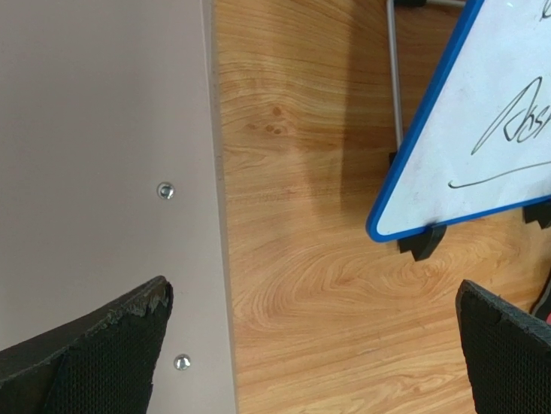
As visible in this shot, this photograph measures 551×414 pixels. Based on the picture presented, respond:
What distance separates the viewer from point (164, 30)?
23.7 cm

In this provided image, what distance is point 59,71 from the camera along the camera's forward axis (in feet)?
0.717

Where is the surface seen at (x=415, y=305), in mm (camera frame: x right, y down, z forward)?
(104, 73, 352)

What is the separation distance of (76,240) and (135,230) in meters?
0.026

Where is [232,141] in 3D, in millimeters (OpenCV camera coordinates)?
(-23, -36, 273)

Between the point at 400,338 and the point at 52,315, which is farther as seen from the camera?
the point at 400,338

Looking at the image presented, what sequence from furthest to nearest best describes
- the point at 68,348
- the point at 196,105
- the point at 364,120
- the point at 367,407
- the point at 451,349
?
1. the point at 451,349
2. the point at 367,407
3. the point at 364,120
4. the point at 196,105
5. the point at 68,348

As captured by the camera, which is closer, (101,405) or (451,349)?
(101,405)

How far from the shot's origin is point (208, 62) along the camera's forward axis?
24.9 centimetres

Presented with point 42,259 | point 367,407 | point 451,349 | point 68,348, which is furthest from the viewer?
point 451,349

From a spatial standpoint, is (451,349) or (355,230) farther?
(451,349)

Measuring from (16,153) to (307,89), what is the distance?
0.158 metres

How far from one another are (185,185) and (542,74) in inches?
7.98

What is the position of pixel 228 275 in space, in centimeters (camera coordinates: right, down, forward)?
(-2.6, 3.8, 27.3)

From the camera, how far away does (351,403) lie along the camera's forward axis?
0.329 m

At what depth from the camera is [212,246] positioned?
25.5 cm

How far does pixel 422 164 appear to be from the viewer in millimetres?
257

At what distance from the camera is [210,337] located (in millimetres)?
257

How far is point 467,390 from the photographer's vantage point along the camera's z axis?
1.284 ft

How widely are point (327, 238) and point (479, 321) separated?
18.8cm

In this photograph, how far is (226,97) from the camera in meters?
0.269

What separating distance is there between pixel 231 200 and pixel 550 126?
0.211m

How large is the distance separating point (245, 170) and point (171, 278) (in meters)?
0.073
